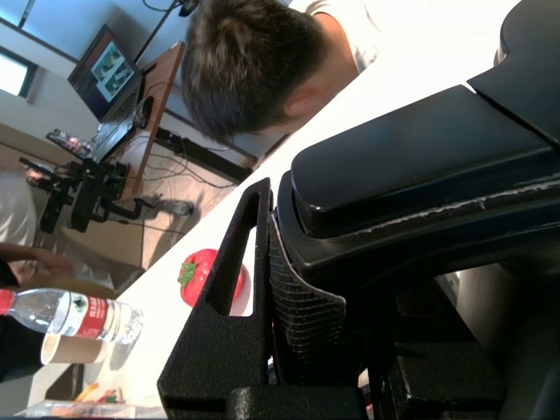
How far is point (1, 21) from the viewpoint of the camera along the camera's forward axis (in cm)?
136.0

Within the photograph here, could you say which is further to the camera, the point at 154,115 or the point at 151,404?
the point at 154,115

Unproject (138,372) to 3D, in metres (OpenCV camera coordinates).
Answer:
(-0.218, 0.250, 0.601)

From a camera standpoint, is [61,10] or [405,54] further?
[61,10]

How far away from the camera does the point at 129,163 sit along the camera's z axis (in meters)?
1.145

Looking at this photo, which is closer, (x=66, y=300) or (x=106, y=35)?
(x=66, y=300)

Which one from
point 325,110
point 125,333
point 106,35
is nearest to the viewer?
point 325,110

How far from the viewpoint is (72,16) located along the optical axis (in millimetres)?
1381

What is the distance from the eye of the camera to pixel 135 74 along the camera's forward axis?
4.276ft

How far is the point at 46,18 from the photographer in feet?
4.509

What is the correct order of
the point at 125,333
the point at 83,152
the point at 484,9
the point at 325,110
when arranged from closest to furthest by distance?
the point at 484,9
the point at 325,110
the point at 125,333
the point at 83,152

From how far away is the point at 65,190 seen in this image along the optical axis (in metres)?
1.346

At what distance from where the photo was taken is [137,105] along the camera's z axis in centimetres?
120.2

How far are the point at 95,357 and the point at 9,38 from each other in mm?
1324

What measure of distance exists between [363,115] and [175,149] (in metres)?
1.132

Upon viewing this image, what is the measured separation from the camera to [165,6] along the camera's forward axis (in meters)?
1.407

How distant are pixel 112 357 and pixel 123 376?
0.065m

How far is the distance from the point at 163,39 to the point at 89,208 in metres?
0.770

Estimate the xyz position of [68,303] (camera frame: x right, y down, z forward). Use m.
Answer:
(-0.315, 0.139, 0.580)

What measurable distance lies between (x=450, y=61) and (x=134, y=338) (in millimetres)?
596

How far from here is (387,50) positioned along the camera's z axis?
0.456 metres

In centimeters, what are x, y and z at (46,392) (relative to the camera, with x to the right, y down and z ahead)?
(-51.7, 40.3, 85.5)

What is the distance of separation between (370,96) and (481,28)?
124mm
